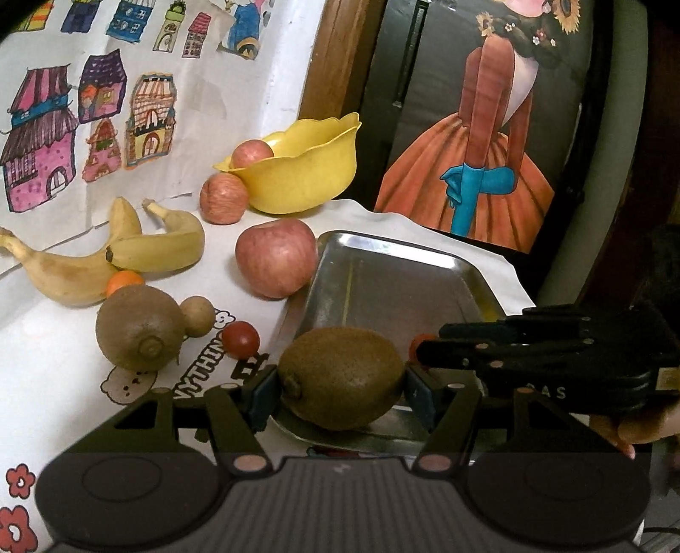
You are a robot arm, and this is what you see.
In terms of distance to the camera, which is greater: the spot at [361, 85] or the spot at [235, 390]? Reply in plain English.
The spot at [361, 85].
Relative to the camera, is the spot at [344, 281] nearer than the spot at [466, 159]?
Yes.
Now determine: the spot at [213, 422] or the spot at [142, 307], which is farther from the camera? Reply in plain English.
The spot at [142, 307], it's more distant.
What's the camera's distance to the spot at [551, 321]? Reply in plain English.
Its depth is about 181 mm.
